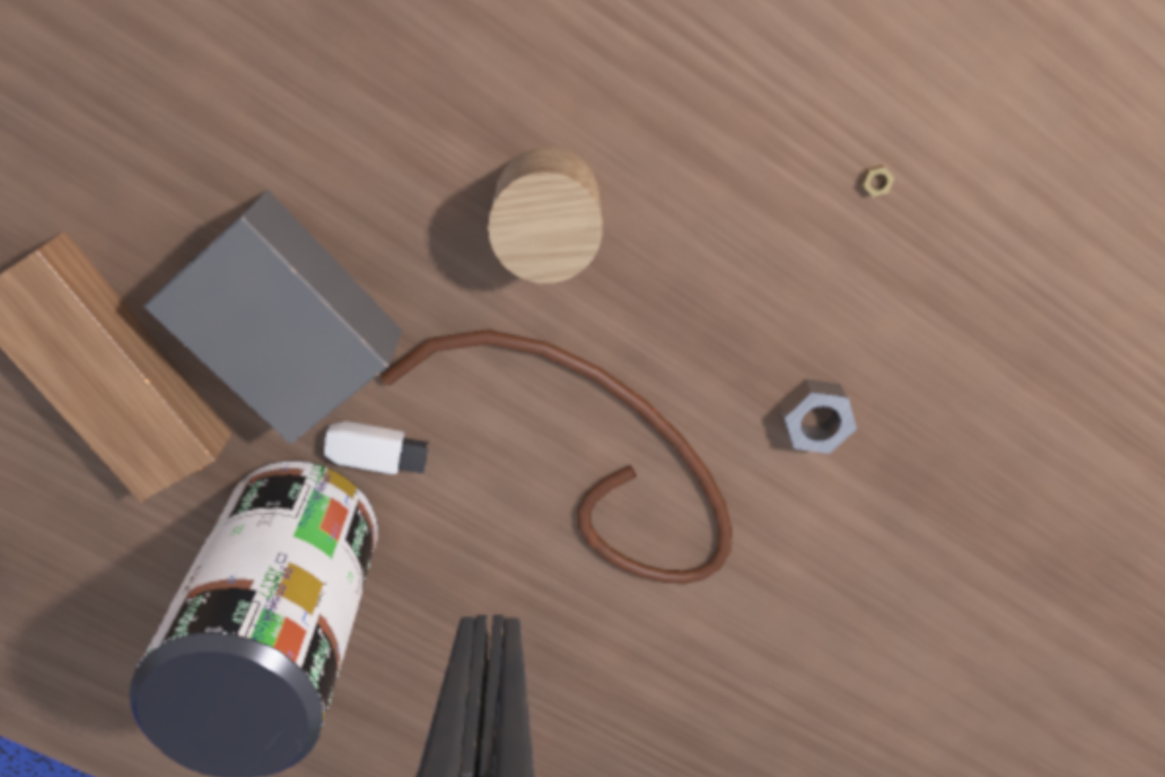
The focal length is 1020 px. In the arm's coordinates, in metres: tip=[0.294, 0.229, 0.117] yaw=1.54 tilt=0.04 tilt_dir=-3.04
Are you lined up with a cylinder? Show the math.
Cylinder: at (547, 216)
Spot straight below the gripper: (531, 241)
Gap right in the image ≈ 0.006 m
Gap up in the image ≈ 0.009 m
Image right, in the arm's axes = (cos(yaw), sin(yaw)) = (cos(1.54), sin(1.54)) = (0.031, 1.000)
Image up, in the arm's axes = (-sin(yaw), cos(yaw)) = (-1.000, 0.031)
Move = gap right × image right + gap up × image up = 0.006 × (0.031, 1.000) + 0.009 × (-1.000, 0.031) = (-0.009, 0.006) m
New position = tip + move = (0.294, 0.229) + (-0.009, 0.006) = (0.285, 0.235) m
Distance to move = √((-0.009)² + 0.006²) = 0.011 m
Lined up (within 0.02 m)? 0.011 < 0.02, so yes
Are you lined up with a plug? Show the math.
Plug: at (374, 449)
Spot straight below the gripper: (531, 241)
Gap right in the image ≈ -0.066 m
Gap up in the image ≈ -0.098 m
Image right, in the arm's axes = (cos(yaw), sin(yaw)) = (cos(1.54), sin(1.54)) = (0.031, 1.000)
Image up, in the arm's axes = (-sin(yaw), cos(yaw)) = (-1.000, 0.031)
Move = gap right × image right + gap up × image up = -0.066 × (0.031, 1.000) + (-0.098) × (-1.000, 0.031) = (0.096, -0.069) m
New position = tip + move = (0.294, 0.229) + (0.096, -0.069) = (0.390, 0.160) m
Distance to move = √(0.096² + (-0.069)²) = 0.118 m
Lined up (within 0.02 m)? 0.118 ≥ 0.02, so no
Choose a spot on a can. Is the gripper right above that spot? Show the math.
Can: at (259, 625)
Spot straight below the gripper: (531, 241)
Gap right in the image ≈ -0.090 m
Gap up in the image ≈ -0.111 m
Image right, in the arm's axes = (cos(yaw), sin(yaw)) = (cos(1.54), sin(1.54)) = (0.031, 1.000)
Image up, in the arm's axes = (-sin(yaw), cos(yaw)) = (-1.000, 0.031)
Move = gap right × image right + gap up × image up = -0.090 × (0.031, 1.000) + (-0.111) × (-1.000, 0.031) = (0.108, -0.093) m
New position = tip + move = (0.294, 0.229) + (0.108, -0.093) = (0.402, 0.136) m
Distance to move = √(0.108² + (-0.093)²) = 0.143 m
Lined up (within 0.02 m)? 0.143 ≥ 0.02, so no
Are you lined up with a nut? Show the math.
Nut: at (885, 181)
Spot straight below the gripper: (531, 241)
Gap right in the image ≈ 0.130 m
Gap up in the image ≈ 0.013 m
Image right, in the arm's axes = (cos(yaw), sin(yaw)) = (cos(1.54), sin(1.54)) = (0.031, 1.000)
Image up, in the arm's axes = (-sin(yaw), cos(yaw)) = (-1.000, 0.031)
Move = gap right × image right + gap up × image up = 0.130 × (0.031, 1.000) + 0.013 × (-1.000, 0.031) = (-0.009, 0.130) m
New position = tip + move = (0.294, 0.229) + (-0.009, 0.130) = (0.285, 0.359) m
Distance to move = √((-0.009)² + 0.130²) = 0.130 m
Lined up (within 0.02 m)? 0.130 ≥ 0.02, so no
